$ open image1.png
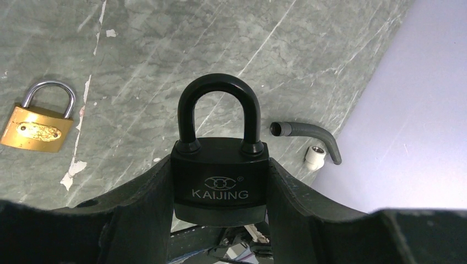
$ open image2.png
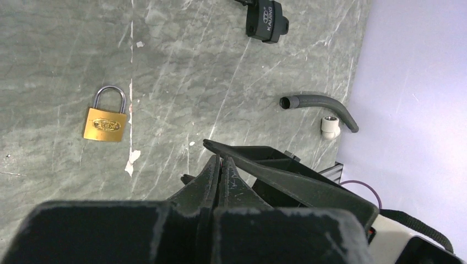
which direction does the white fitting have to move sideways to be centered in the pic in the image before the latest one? left
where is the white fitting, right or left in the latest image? right
